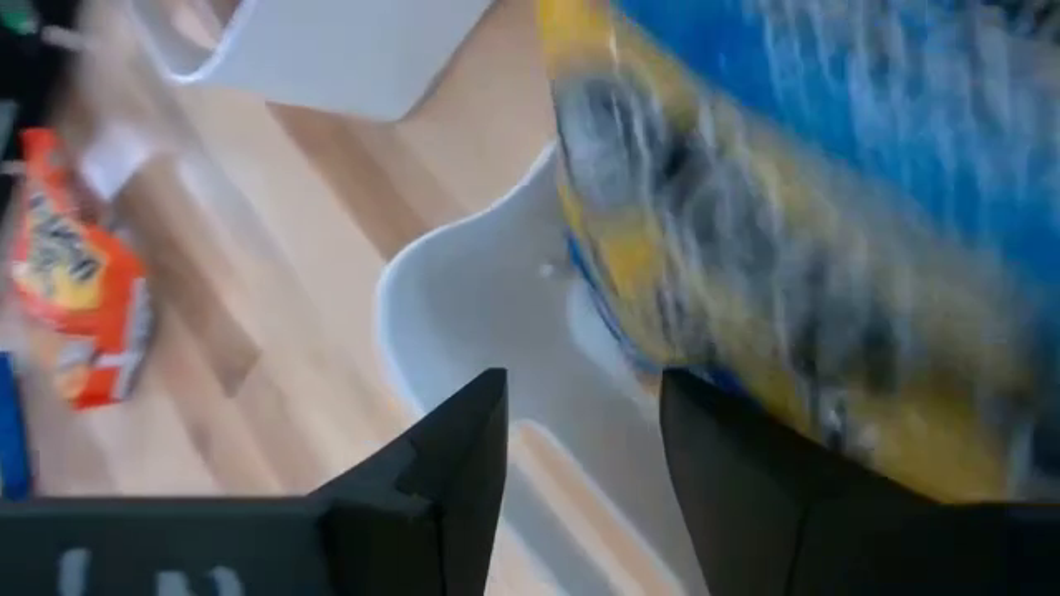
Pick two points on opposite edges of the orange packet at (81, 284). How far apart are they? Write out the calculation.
Actual size ≈ 16.8 cm
Endpoints: (43, 129), (110, 402)
Size in pixels = sqrt((110 - 43)^2 + (402 - 129)^2) = 281 px
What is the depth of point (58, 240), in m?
0.295
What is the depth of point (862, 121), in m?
0.065
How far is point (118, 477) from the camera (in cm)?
34.6
